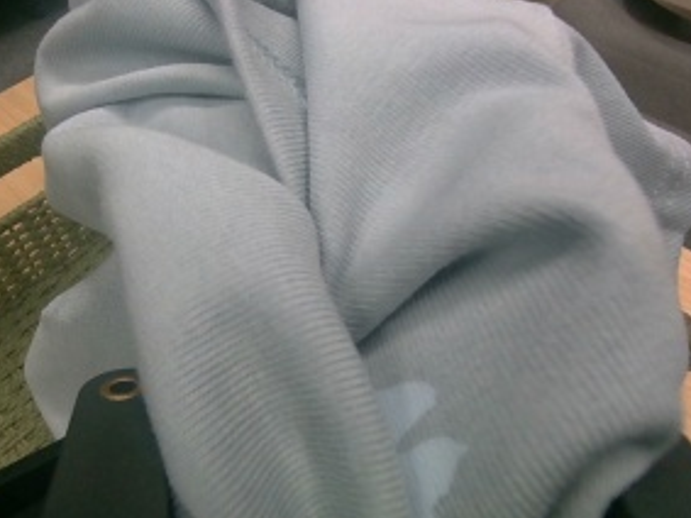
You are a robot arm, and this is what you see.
Query: I'd like the distance from the camera to the spot at pixel <362, 379>.
Result: 6.1 cm
Query: What distance separates the spot at pixel <218, 489> from the camera?
Result: 5.7 cm
Query: Depth reading at the spot at pixel <255, 262>?
Result: 6.3 cm
